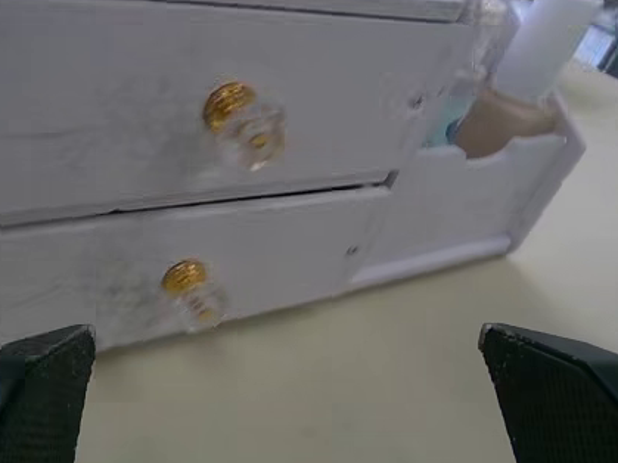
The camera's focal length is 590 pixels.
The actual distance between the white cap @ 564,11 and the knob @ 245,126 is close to 16 centimeters.
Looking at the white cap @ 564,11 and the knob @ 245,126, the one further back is the white cap.
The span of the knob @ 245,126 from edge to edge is 2 centimeters.
